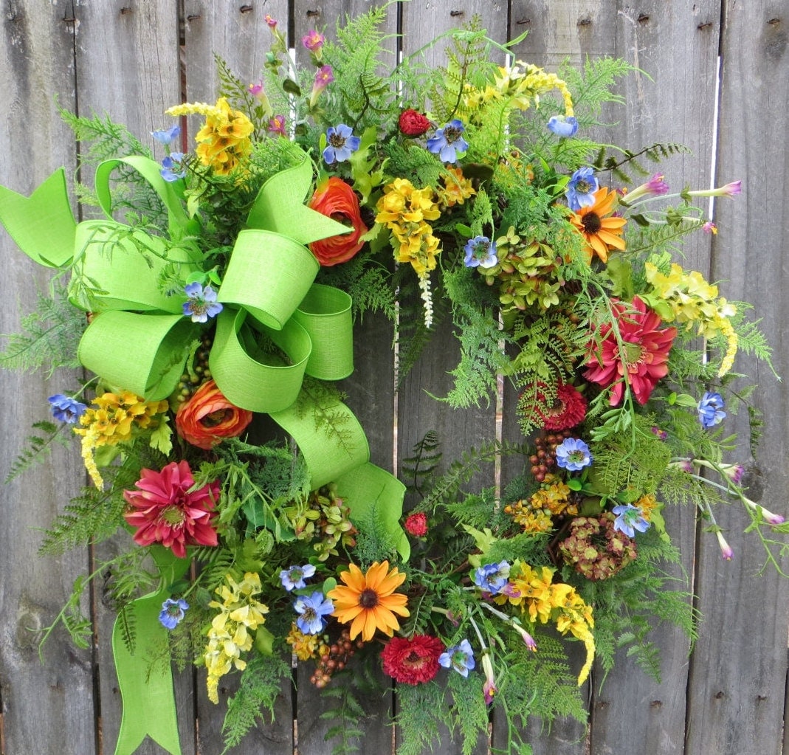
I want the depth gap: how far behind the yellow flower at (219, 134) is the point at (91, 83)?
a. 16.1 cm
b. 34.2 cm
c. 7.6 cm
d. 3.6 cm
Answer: a
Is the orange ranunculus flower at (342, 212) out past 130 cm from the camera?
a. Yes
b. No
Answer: b
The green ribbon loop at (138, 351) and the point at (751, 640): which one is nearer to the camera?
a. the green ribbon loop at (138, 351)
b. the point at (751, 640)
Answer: a
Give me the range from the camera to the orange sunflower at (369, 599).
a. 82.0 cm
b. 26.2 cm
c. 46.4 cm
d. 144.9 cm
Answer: a
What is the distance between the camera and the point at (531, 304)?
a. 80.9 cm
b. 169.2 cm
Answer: a
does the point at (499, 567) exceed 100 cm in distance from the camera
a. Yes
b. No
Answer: b
